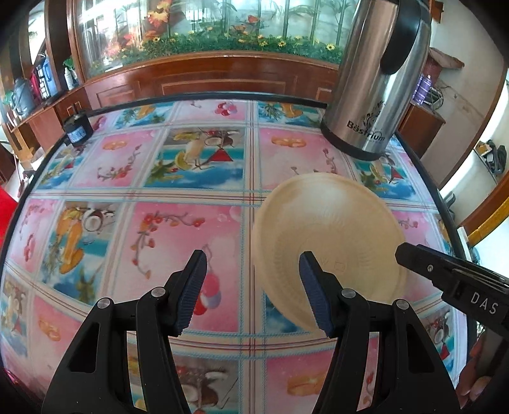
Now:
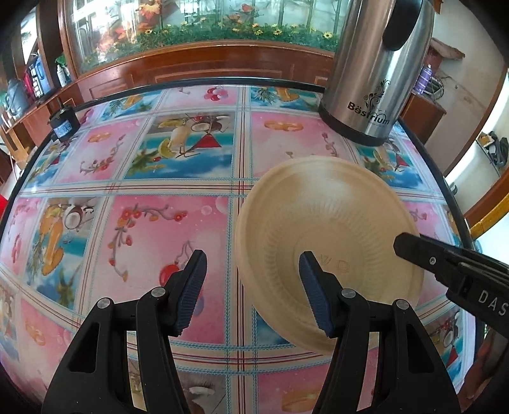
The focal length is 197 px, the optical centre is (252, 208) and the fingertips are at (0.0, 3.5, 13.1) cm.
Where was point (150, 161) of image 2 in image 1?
[168, 171]
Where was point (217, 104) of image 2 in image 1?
[228, 119]
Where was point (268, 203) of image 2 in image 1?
[277, 213]
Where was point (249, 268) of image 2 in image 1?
[260, 267]
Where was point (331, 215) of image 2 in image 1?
[331, 225]
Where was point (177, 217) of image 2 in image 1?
[196, 223]
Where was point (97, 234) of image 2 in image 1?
[120, 237]
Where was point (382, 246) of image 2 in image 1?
[373, 250]
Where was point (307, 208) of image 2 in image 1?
[310, 219]
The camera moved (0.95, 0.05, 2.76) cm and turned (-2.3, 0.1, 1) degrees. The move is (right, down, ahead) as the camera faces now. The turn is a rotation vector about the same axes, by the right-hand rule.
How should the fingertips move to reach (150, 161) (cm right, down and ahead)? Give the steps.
In image 1: (168, 171)
Lens distortion: too large to triangulate
Depth by eye ≈ 19.9 cm
Right of the camera ≈ -11.6 cm
Down from the camera ≈ -5.4 cm
Offset = (right, down, depth) − fingertips = (-11.6, -5.4, 19.9) − (0.0, 3.5, 13.1) = (-11.6, -8.9, 6.8) cm
Between the fingers? no
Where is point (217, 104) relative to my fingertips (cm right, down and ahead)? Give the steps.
In image 1: (228, 119)
Lens distortion: too large to triangulate
Depth by eye ≈ 26.8 cm
Right of the camera ≈ -5.3 cm
Down from the camera ≈ -16.0 cm
Offset = (right, down, depth) − fingertips = (-5.3, -16.0, 26.8) − (0.0, 3.5, 13.1) = (-5.3, -19.5, 13.7) cm
Between the fingers? no
